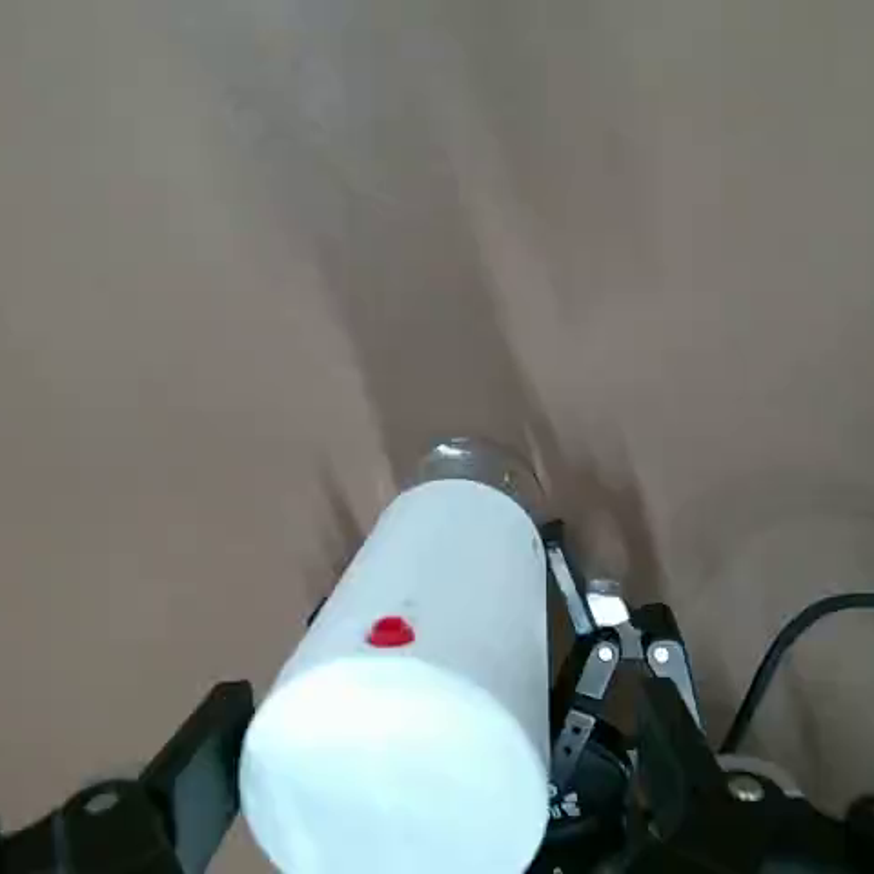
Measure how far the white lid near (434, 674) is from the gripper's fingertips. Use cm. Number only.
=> 3.7
